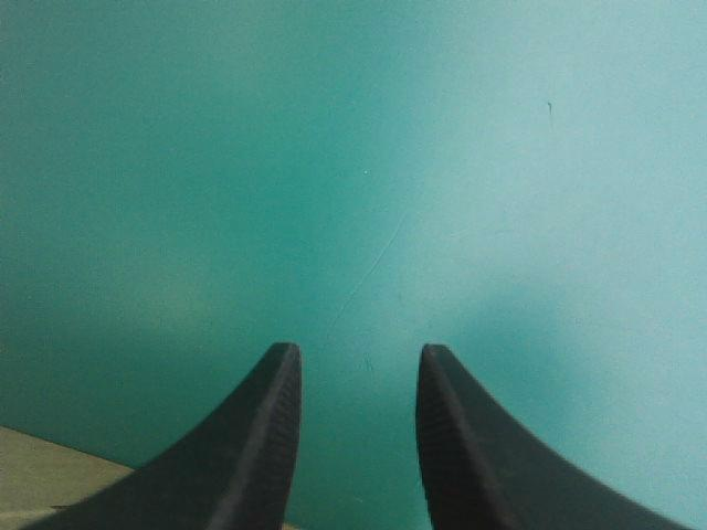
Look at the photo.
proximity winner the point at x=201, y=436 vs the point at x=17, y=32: The point at x=201, y=436.
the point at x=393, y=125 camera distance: 28.8 cm.
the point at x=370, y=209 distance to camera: 28.7 cm.
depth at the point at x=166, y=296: 31.3 cm.
